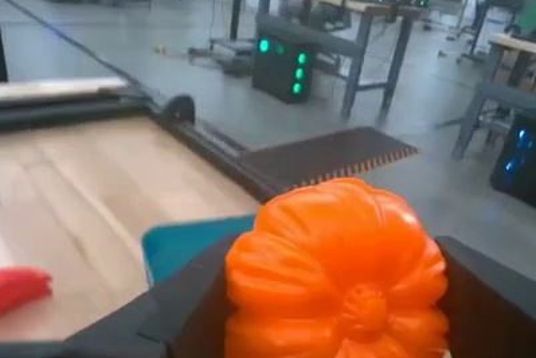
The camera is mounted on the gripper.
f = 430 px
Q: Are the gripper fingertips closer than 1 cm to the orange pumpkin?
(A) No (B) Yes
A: A
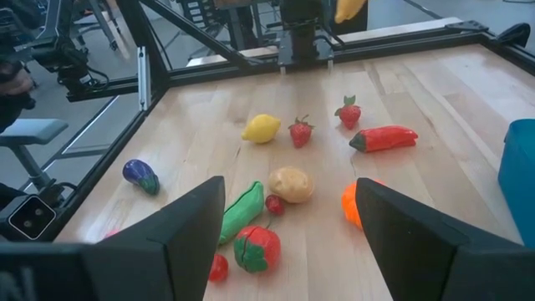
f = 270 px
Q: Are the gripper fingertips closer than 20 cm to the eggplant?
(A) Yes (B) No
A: B
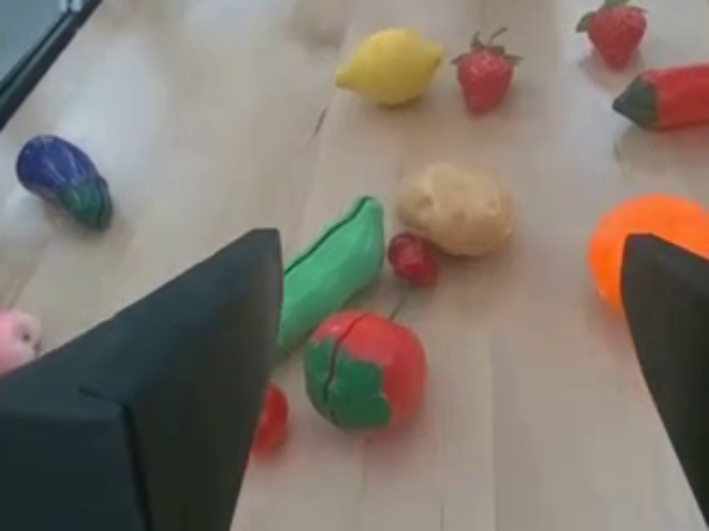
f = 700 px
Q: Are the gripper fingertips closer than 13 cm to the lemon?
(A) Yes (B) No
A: B
